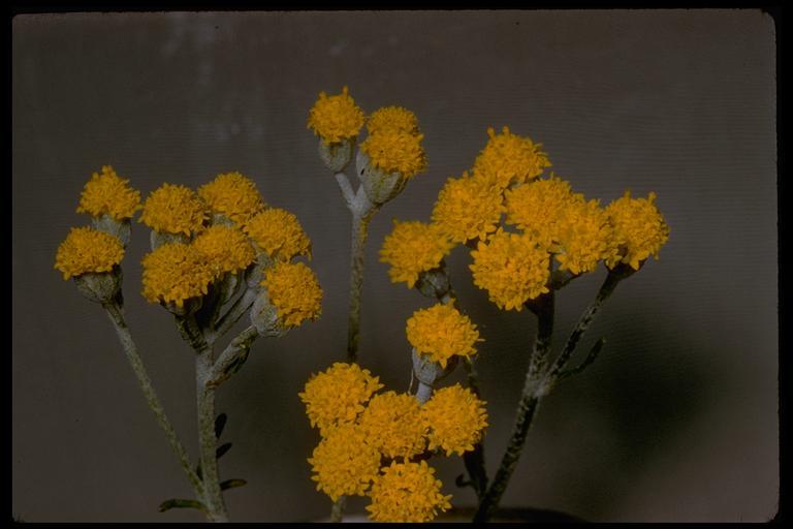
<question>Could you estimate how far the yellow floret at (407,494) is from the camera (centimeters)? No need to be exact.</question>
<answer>12 centimeters</answer>
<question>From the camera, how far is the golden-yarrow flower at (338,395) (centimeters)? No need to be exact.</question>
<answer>13 centimeters</answer>
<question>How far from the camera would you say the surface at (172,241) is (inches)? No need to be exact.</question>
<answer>5 inches</answer>
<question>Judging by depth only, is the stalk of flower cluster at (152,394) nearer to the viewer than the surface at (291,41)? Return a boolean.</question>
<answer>true</answer>
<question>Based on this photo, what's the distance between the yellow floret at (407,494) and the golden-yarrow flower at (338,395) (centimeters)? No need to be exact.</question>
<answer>1 centimeter</answer>
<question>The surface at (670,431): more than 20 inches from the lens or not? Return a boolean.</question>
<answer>false</answer>
